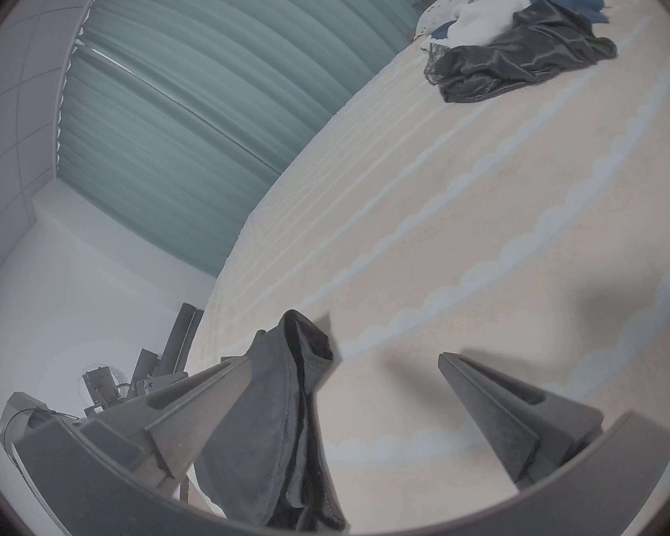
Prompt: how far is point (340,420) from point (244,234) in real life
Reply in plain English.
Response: About 109 centimeters, straight-line.

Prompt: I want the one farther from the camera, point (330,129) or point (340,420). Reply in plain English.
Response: point (330,129)

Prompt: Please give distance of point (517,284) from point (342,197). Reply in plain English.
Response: The distance is about 26 centimeters.

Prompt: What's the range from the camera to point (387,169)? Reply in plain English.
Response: Estimated at 25 centimeters.

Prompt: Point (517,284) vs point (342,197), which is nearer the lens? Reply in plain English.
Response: The nearer one is point (517,284).

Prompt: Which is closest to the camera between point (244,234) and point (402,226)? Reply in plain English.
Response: Point (402,226), by the look of it.

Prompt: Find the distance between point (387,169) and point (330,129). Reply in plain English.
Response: Somewhere around 68 centimeters.

